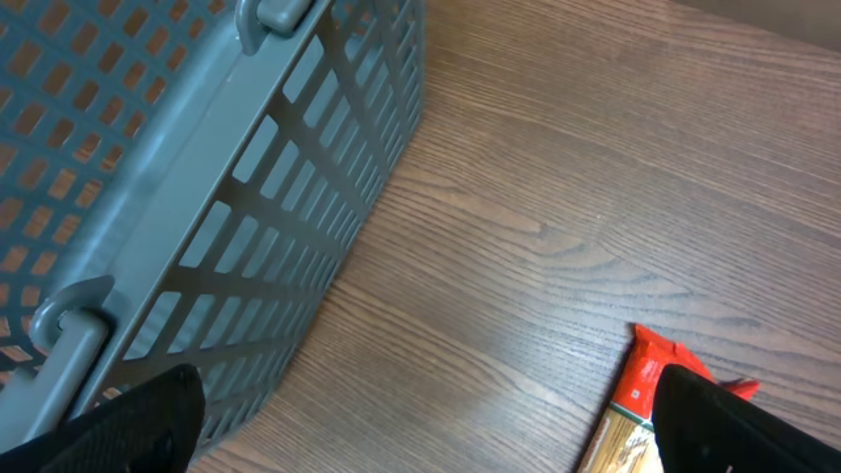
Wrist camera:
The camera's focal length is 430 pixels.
Prompt: In this image, how far are the gripper's fingertips from the grey basket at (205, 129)? Use a full sentence.
Response: The separation between the fingertips and the grey basket measures 4.2 inches.

